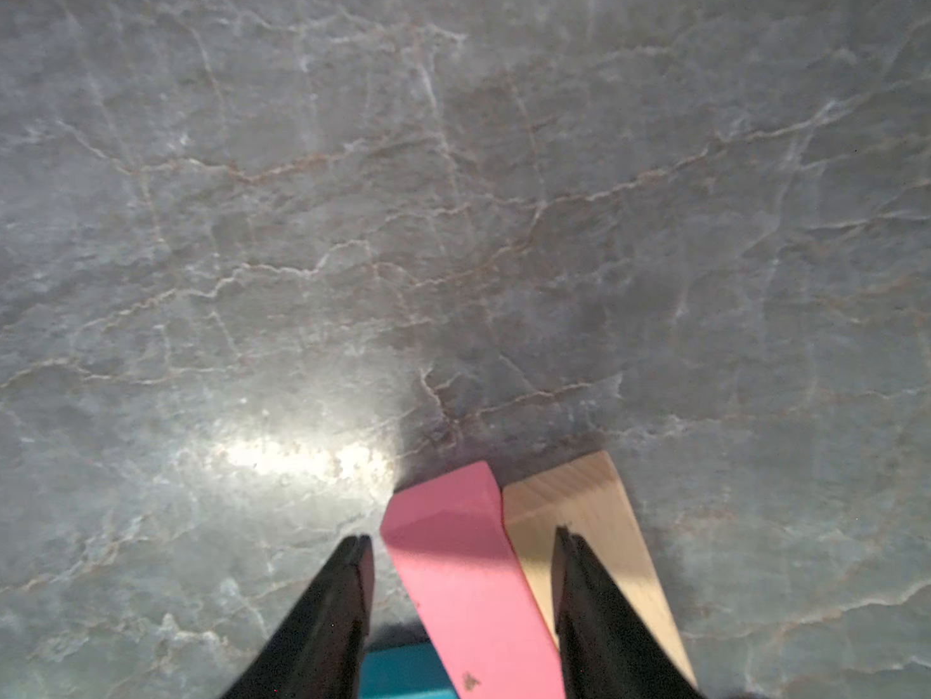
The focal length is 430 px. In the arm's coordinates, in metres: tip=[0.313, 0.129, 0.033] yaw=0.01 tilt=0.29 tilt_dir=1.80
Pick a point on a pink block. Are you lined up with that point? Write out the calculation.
Pink block: at (458, 583)
Going straight down, the gripper lands at: (459, 558)
Gap right in the picture ~ 0.000 m
Gap up in the picture ~ -0.006 m
Picture right, in the arm's axes = (cos(yaw), sin(yaw)) = (cos(0.01), sin(0.01)) = (1.000, 0.010)
Picture up, in the arm's axes = (-sin(yaw), cos(yaw)) = (-0.010, 1.000)
Move = gap right * picture right + gap up * picture up = 0.000 * (1.000, 0.010) + (-0.006) * (-0.010, 1.000) = (0.000, -0.006) m
Target = tip + move = (0.313, 0.129) + (0.000, -0.006) = (0.313, 0.123) m
Length of the move = sqrt(0.000**2 + (-0.006)**2) = 0.006 m
Lined up (within 0.02 m)? 0.006 < 0.02, so yes
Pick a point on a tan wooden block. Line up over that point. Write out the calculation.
Tan wooden block: at (578, 499)
Going straight down, the gripper lands at: (459, 558)
Gap right in the picture ~ 0.027 m
Gap up in the picture ~ 0.012 m
Picture right, in the arm's axes = (cos(yaw), sin(yaw)) = (cos(0.01), sin(0.01)) = (1.000, 0.010)
Picture up, in the arm's axes = (-sin(yaw), cos(yaw)) = (-0.010, 1.000)
Move = gap right * picture right + gap up * picture up = 0.027 * (1.000, 0.010) + 0.012 * (-0.010, 1.000) = (0.027, 0.012) m
Target = tip + move = (0.313, 0.129) + (0.027, 0.012) = (0.340, 0.141) m
Length of the move = sqrt(0.027**2 + 0.012**2) = 0.030 m
Already lined up (within 0.02 m)? 0.030 >= 0.02, so no
